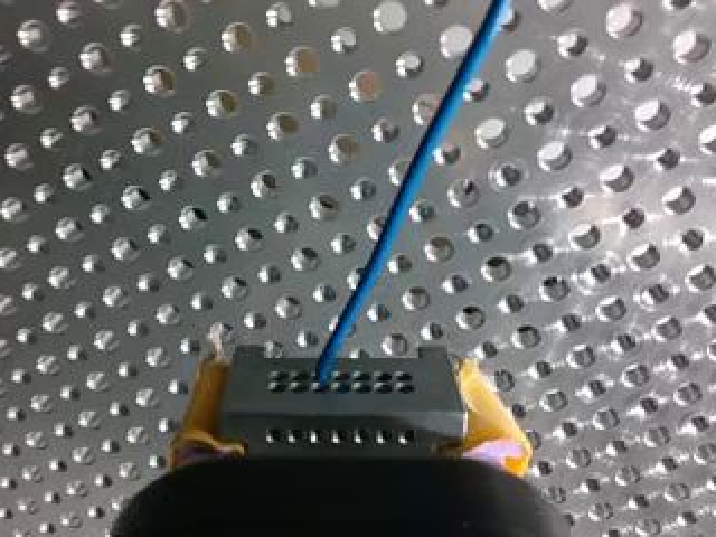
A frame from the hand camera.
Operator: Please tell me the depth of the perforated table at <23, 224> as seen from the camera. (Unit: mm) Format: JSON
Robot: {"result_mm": 231}
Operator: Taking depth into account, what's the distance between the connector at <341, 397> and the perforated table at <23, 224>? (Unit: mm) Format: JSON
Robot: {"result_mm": 161}
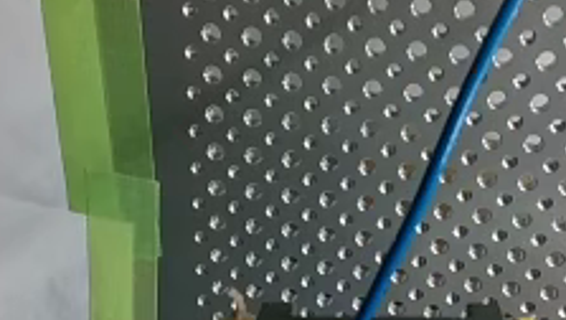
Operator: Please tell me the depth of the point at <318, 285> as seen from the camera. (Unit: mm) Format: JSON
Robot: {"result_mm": 415}
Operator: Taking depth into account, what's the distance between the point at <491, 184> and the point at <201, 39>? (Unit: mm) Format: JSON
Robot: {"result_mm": 159}
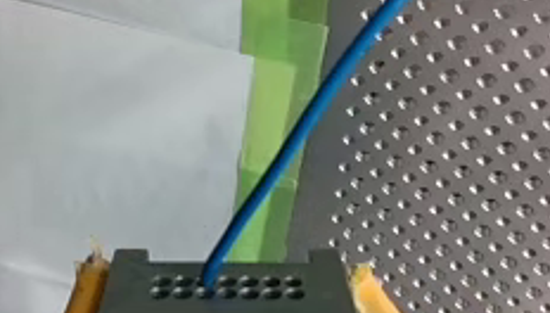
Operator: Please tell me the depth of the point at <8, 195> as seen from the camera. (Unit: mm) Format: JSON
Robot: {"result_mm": 555}
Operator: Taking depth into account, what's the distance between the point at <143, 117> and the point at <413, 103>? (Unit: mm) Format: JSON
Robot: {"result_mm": 177}
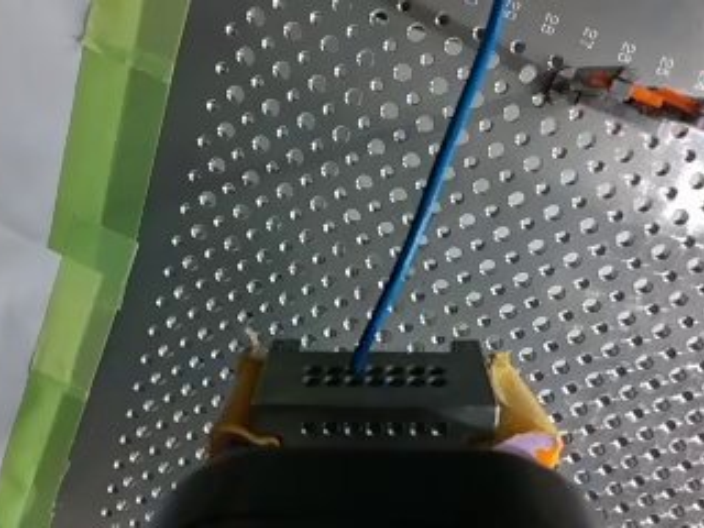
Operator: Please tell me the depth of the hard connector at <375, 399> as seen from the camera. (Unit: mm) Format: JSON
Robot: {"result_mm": 121}
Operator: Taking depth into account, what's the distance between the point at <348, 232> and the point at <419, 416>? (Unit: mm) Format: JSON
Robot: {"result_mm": 253}
